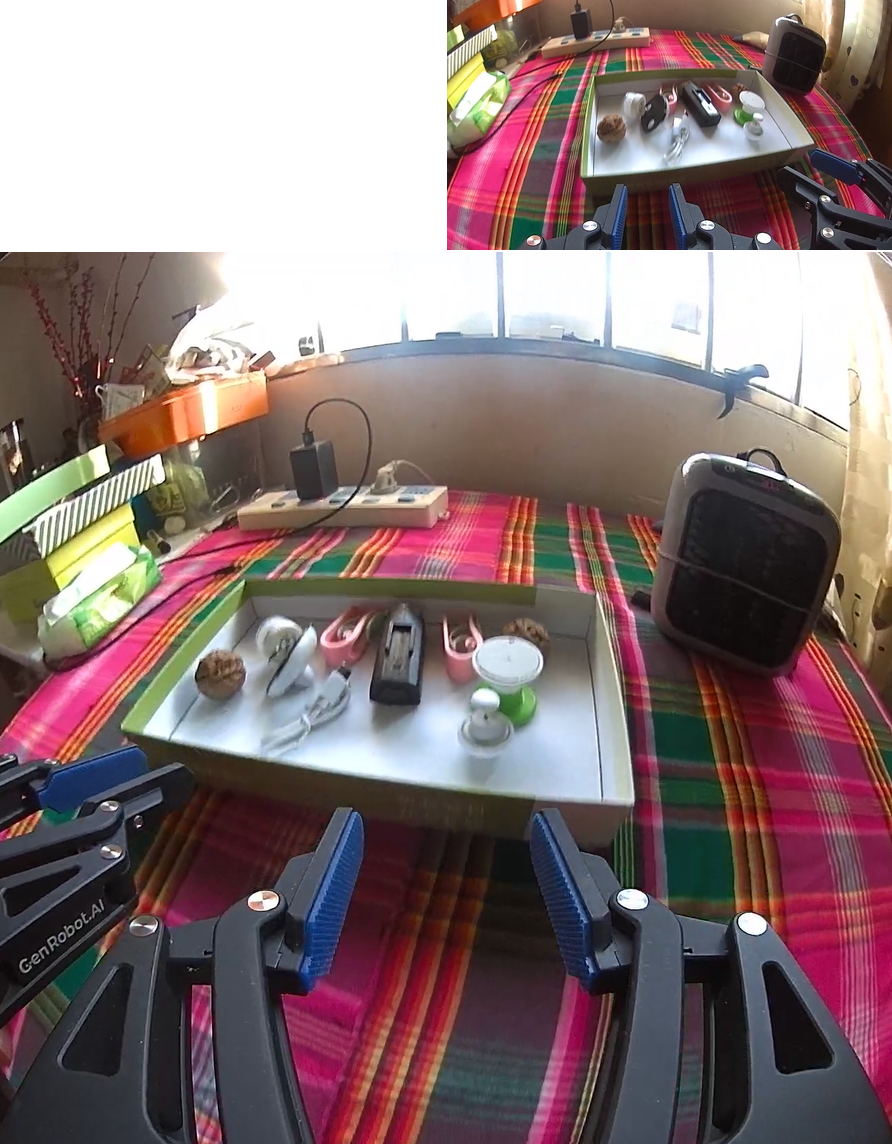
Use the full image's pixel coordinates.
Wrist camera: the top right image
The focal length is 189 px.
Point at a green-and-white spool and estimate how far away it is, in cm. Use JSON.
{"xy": [748, 108], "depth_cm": 19.4}
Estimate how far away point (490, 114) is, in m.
0.209
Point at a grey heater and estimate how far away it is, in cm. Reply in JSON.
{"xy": [794, 56], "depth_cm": 21.7}
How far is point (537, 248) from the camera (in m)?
0.058
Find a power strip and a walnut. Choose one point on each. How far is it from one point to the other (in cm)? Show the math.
Power strip: pixel (598, 39), depth ≈ 35.5 cm
Walnut: pixel (612, 128), depth ≈ 17.5 cm
Gap in the image plane ≈ 22.0 cm
Depth gap = 35.5 - 17.5 = 18.0 cm
Distance = sqrt(gap in the image plane^2 + depth gap^2) = sqrt(22.0^2 + 18.0^2) = 28.4 cm
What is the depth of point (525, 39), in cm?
40.8
